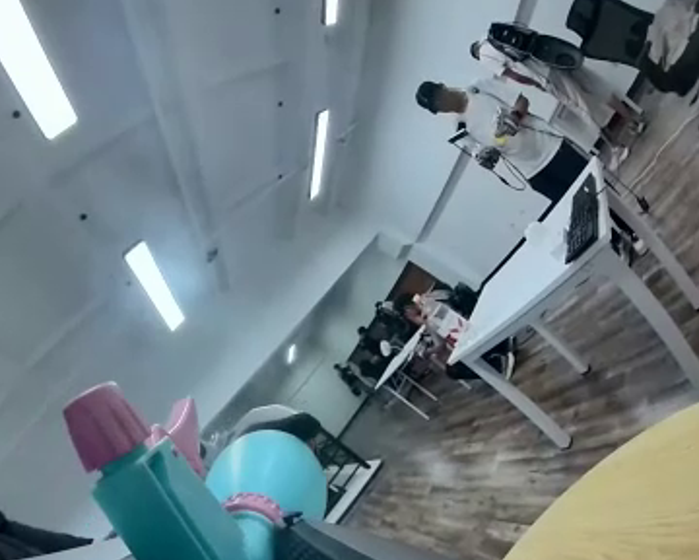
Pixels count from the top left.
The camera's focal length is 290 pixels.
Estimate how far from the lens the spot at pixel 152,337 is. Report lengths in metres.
3.92 m

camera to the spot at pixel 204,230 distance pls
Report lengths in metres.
3.67 m

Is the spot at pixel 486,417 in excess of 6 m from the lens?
nope

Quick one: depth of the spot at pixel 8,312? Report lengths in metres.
1.65 m

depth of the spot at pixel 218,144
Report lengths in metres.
3.33 m

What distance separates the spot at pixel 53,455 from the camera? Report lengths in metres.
2.46 m

